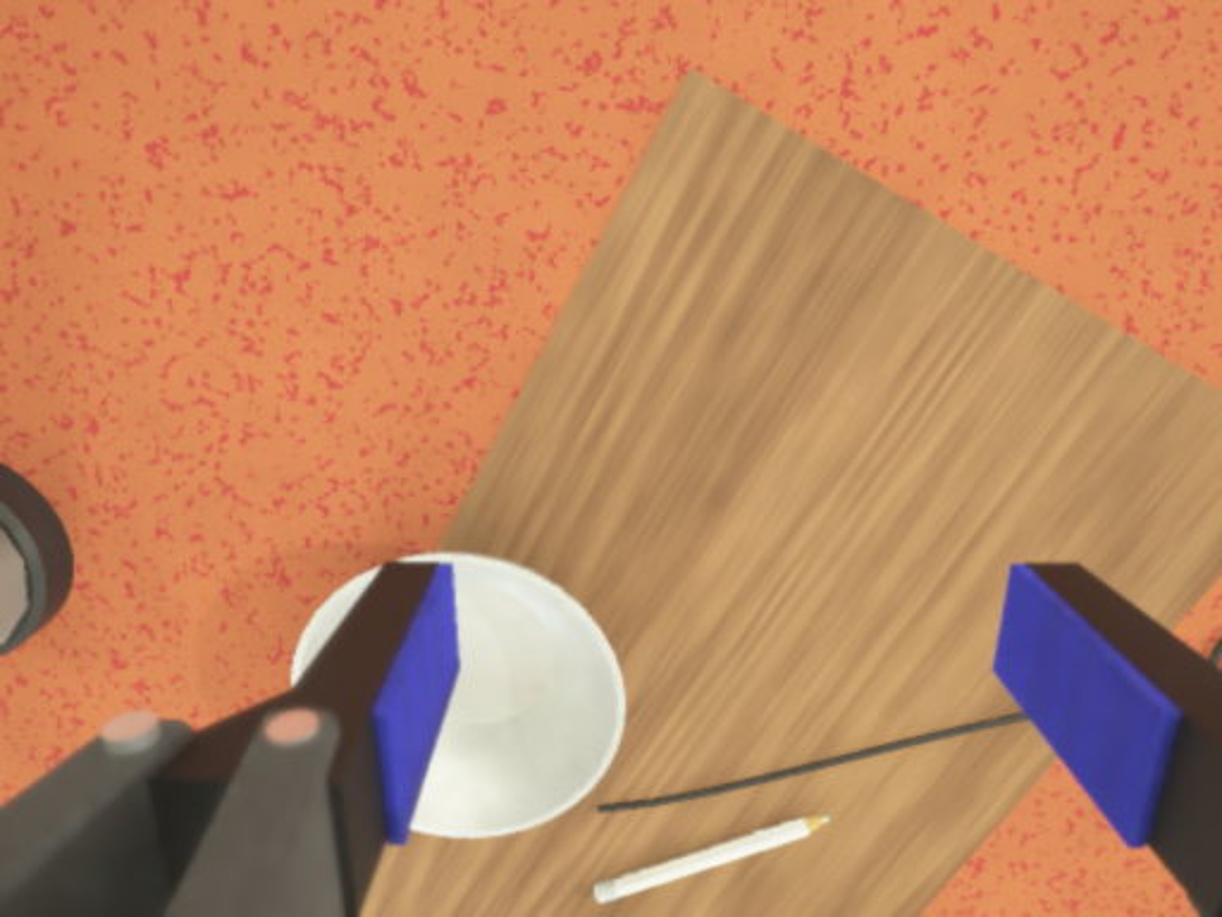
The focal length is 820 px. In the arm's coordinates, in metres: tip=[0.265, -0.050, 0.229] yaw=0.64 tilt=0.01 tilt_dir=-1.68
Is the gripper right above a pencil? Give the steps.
Pencil: at (707, 858)
Where the gripper would land: (661, 341)
Error right in the picture ≈ 0.026 m
Error up in the picture ≈ -0.241 m
Picture right, in the arm's axes = (cos(yaw), sin(yaw)) = (cos(0.64), sin(0.64)) = (0.802, 0.597)
Picture up, in the arm's axes = (-sin(yaw), cos(yaw)) = (-0.597, 0.802)
Move = error right × picture right + error up × picture up = 0.026 × (0.802, 0.597) + (-0.241) × (-0.597, 0.802) = (0.165, -0.178) m
Goal = tip + move = (0.265, -0.050) + (0.165, -0.178) = (0.430, -0.228) m
Length of the move = √(0.165² + (-0.178)²) = 0.243 m
Lined up (within 0.02 m)? 0.243 ≥ 0.02, so no
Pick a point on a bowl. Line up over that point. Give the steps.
Bowl: at (509, 698)
Where the gripper would land: (661, 341)
Error right in the picture ≈ -0.063 m
Error up in the picture ≈ -0.156 m
Picture right, in the arm's axes = (cos(yaw), sin(yaw)) = (cos(0.64), sin(0.64)) = (0.802, 0.597)
Picture up, in the arm's axes = (-sin(yaw), cos(yaw)) = (-0.597, 0.802)
Move = error right × picture right + error up × picture up = -0.063 × (0.802, 0.597) + (-0.156) × (-0.597, 0.802) = (0.043, -0.163) m
Goal = tip + move = (0.265, -0.050) + (0.043, -0.163) = (0.308, -0.213) m
Length of the move = √(0.043² + (-0.163)²) = 0.169 m
Lined up before the move (within 0.02 m)? 0.169 ≥ 0.02, so no
